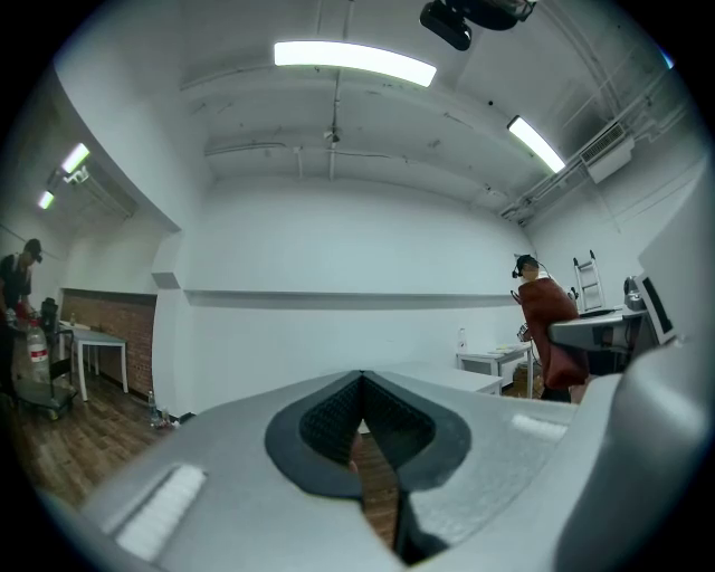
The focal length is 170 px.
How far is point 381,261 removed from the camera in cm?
174.2

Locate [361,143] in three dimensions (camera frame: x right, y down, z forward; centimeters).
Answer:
(2.0, -167.7, 162.7)

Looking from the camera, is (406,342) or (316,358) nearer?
(316,358)

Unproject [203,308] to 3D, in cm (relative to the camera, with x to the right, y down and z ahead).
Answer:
(-165.2, 24.1, 140.4)

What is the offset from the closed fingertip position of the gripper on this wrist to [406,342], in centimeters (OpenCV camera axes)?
(48.6, 54.6, 160.0)

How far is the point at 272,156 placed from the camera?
159.1 cm

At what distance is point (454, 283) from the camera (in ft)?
6.077

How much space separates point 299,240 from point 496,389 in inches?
77.43

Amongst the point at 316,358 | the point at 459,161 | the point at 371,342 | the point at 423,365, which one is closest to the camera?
the point at 423,365

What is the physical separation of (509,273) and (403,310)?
77.55 inches

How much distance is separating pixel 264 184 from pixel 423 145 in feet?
6.804

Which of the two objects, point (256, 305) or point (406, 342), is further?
point (406, 342)

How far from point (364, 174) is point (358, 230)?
0.878 m

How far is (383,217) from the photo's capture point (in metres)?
1.916

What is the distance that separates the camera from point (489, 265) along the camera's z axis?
2.071 m

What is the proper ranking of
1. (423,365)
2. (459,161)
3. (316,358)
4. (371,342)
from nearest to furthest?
1. (423,365)
2. (316,358)
3. (371,342)
4. (459,161)

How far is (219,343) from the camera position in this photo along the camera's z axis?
1361mm

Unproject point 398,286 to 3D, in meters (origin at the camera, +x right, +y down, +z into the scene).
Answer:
(0.397, 0.003, 1.701)

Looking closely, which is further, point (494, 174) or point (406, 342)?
point (494, 174)

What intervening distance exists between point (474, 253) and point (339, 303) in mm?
1947

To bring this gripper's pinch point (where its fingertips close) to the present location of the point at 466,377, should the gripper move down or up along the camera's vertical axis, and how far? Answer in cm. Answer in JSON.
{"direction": "down", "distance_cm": 52.5}

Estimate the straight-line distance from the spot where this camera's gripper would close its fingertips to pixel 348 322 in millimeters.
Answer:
1584

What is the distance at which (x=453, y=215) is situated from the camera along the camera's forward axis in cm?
218.0

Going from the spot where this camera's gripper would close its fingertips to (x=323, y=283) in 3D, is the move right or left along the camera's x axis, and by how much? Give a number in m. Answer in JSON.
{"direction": "left", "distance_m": 0.351}

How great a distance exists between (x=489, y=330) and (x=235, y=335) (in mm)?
3073

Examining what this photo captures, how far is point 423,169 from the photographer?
6.107ft

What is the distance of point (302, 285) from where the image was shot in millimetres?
1528
